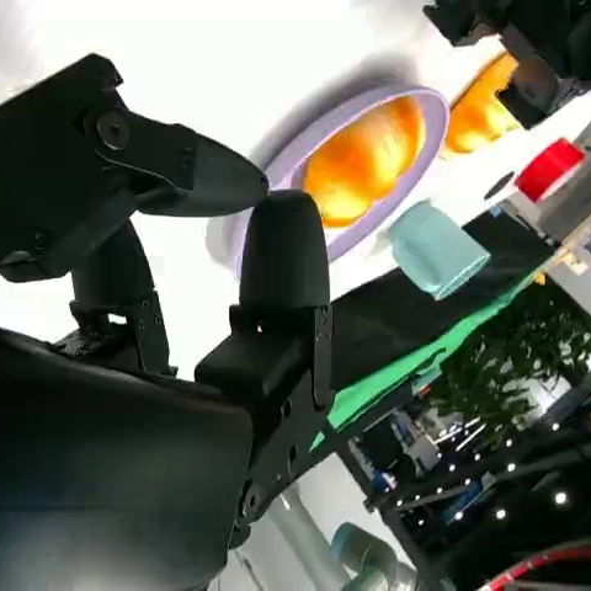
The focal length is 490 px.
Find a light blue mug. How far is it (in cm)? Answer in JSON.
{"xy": [436, 253], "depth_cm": 53.2}
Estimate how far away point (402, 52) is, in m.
0.29
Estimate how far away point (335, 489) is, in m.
1.90
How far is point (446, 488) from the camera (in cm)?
482.9
